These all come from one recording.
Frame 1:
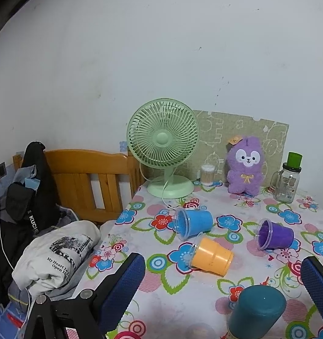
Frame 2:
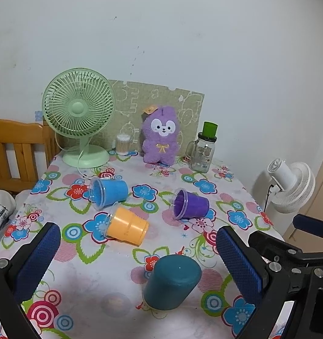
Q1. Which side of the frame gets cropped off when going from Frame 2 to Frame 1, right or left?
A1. right

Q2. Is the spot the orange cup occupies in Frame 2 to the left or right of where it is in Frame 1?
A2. left

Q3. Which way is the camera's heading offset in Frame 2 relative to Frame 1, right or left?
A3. right

